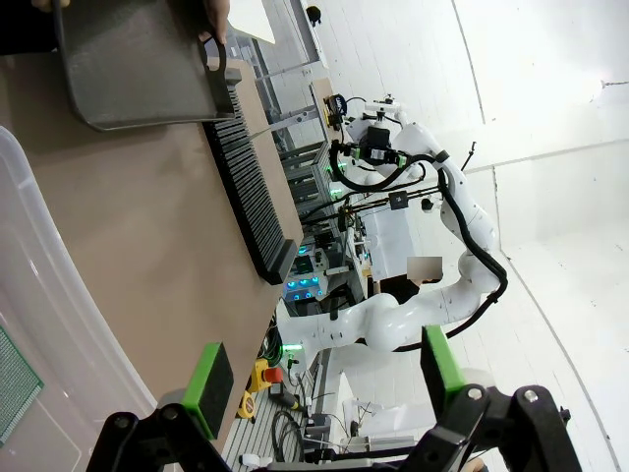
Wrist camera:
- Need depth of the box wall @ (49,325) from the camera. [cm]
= 22.5
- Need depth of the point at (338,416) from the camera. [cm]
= 125.4
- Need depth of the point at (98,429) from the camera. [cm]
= 27.0
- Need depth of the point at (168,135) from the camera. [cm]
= 52.6
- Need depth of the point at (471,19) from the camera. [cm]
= 338.2
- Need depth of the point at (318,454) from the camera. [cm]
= 108.9
